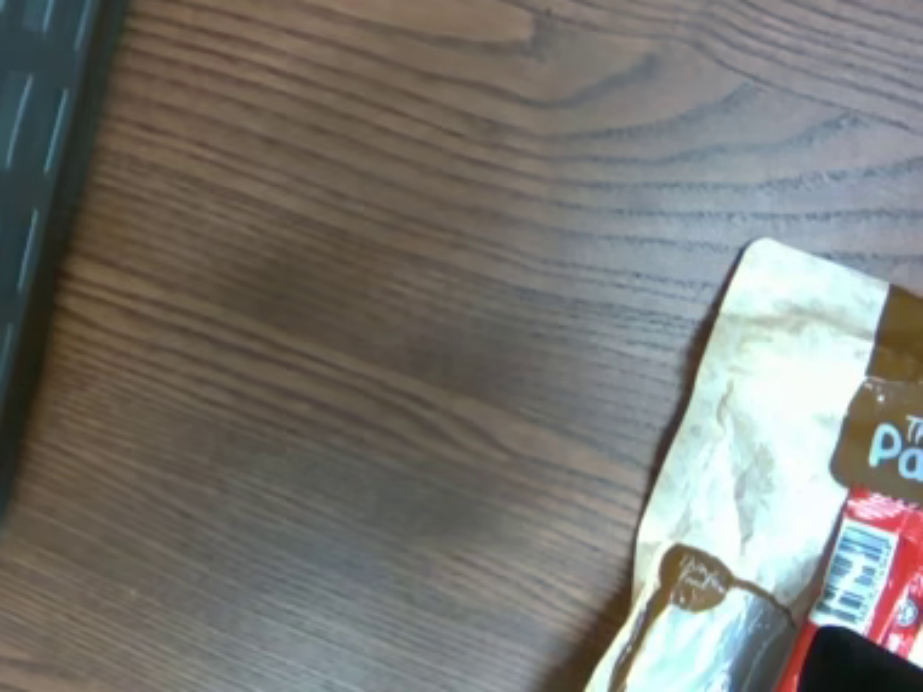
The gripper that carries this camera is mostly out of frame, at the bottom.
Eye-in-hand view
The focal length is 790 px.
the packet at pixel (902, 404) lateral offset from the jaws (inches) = 6 right
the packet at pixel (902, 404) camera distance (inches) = 9
